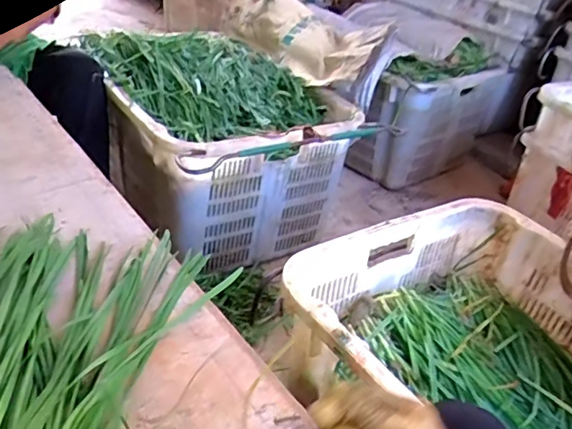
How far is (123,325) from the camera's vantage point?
0.549 m

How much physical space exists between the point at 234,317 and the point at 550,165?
0.731 meters

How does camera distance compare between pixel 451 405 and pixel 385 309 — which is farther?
pixel 385 309

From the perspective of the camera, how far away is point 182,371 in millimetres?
512

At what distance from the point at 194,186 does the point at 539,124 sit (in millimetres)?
773

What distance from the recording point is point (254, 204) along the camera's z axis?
1134 mm

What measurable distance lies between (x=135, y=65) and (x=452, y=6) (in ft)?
3.413

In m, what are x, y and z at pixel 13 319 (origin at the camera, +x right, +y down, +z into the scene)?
(-0.248, 0.096, 0.503)

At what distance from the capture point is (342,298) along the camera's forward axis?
81.9 centimetres

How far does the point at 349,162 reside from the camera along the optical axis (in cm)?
165.8

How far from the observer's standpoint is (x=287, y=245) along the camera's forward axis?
4.191 ft

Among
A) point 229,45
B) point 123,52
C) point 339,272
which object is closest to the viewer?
point 339,272

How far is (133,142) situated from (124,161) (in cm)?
10.0

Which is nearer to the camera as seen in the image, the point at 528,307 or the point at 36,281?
the point at 36,281

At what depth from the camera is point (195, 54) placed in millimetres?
1294

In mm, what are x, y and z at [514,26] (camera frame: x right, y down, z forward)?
(699, -575, 1692)

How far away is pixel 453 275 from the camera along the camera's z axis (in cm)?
94.0

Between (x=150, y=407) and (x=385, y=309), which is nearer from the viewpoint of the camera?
(x=150, y=407)

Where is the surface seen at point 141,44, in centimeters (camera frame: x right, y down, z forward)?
(-32.7, -38.4, 125.5)

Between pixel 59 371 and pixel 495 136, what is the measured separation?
1669 millimetres

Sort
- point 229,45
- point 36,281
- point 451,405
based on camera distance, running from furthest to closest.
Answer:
1. point 229,45
2. point 36,281
3. point 451,405

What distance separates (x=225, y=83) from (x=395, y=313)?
66.0cm

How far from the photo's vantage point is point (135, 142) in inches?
45.03
